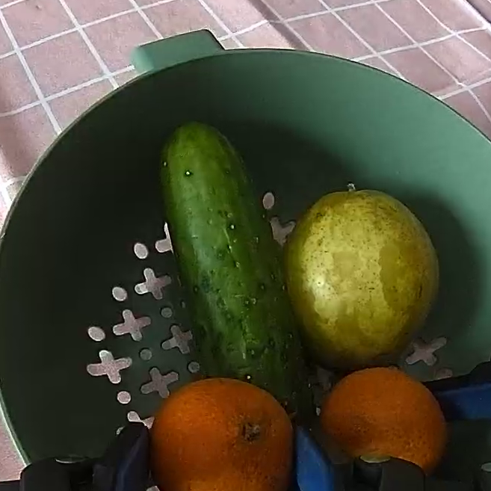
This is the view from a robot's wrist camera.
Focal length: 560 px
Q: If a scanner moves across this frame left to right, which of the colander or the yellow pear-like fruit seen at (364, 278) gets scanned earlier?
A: the colander
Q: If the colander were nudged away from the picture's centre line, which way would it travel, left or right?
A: left
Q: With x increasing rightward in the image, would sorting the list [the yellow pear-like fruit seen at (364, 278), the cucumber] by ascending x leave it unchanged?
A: no
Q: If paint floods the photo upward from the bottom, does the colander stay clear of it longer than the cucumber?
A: no
